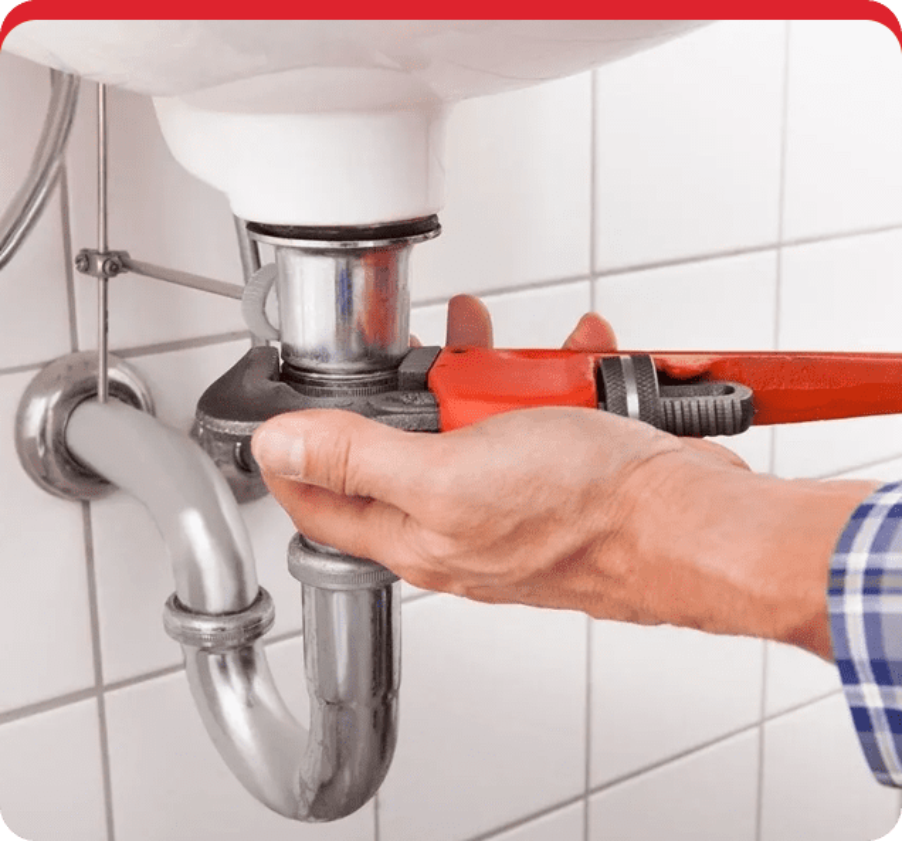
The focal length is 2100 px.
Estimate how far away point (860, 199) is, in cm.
111.3
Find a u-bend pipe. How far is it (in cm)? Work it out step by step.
Location: (243, 617)
Edge pixels: (112, 402), (370, 796)
Span in the image = sqrt((370 - 112)^2 + (796 - 402)^2) = 471 px
Physical span ≈ 18.0 cm
Distance = focal length * physical span / span in the image = 2100 * 18.0 / 471 = 80.3 cm
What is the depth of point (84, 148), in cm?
82.4
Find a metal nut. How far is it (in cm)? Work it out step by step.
Location: (219, 624)
Edge pixels: (165, 627), (274, 620)
Span in the image = sqrt((274 - 165)^2 + (627 - 620)^2) = 109 px
Physical span ≈ 4.2 cm
Distance = focal length * physical span / span in the image = 2100 * 4.2 / 109 = 80.9 cm
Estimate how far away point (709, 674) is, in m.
1.120
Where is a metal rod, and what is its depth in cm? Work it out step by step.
Location: (102, 244)
Edge pixels: (99, 85), (102, 400)
Span in the image = sqrt((102 - 99)^2 + (400 - 85)^2) = 315 px
Physical span ≈ 12.2 cm
Distance = focal length * physical span / span in the image = 2100 * 12.2 / 315 = 81.3 cm
